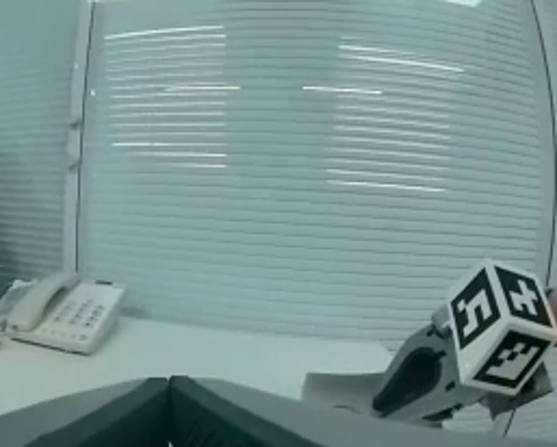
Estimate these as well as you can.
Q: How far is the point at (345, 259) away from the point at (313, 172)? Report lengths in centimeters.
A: Roughly 18.6cm
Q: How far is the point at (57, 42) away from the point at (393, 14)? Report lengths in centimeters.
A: Roughly 78.5cm
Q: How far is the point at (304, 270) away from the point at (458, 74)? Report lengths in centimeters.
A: Roughly 54.5cm
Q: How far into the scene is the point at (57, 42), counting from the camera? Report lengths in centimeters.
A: Roughly 61.2cm
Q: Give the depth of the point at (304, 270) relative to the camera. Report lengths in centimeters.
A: Roughly 67.9cm
